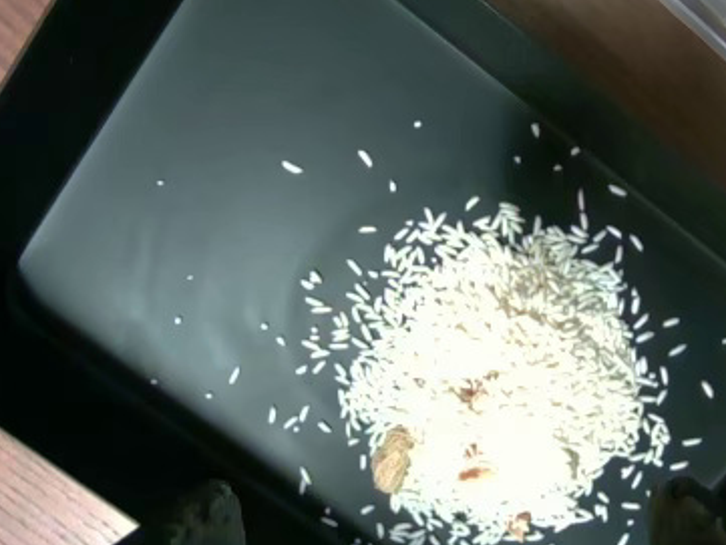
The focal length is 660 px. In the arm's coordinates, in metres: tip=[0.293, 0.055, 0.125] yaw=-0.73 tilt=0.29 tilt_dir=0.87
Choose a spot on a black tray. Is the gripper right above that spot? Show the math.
Black tray: at (328, 43)
Going straight down, the gripper lands at: (440, 320)
Gap right in the picture: about -0.036 m
Gap up in the picture: about 0.091 m
Picture right, in the arm's axes = (cos(yaw), sin(yaw)) = (cos(-0.73), sin(-0.73)) = (0.745, -0.667)
Picture up, in the arm's axes = (-sin(yaw), cos(yaw)) = (0.667, 0.745)
Move = gap right * picture right + gap up * picture up = -0.036 * (0.745, -0.667) + 0.091 * (0.667, 0.745) = (0.034, 0.092) m
Target = tip + move = (0.293, 0.055) + (0.034, 0.092) = (0.327, 0.147) m
Length of the move = sqrt(0.034^2 + 0.092^2) = 0.098 m
Lined up (within 0.02 m)? 0.098 >= 0.02, so no
